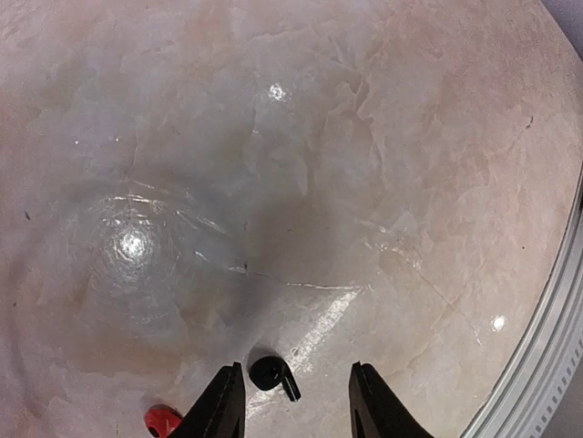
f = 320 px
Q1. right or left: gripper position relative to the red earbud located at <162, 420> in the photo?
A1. right

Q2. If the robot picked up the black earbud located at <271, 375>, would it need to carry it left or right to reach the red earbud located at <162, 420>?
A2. left

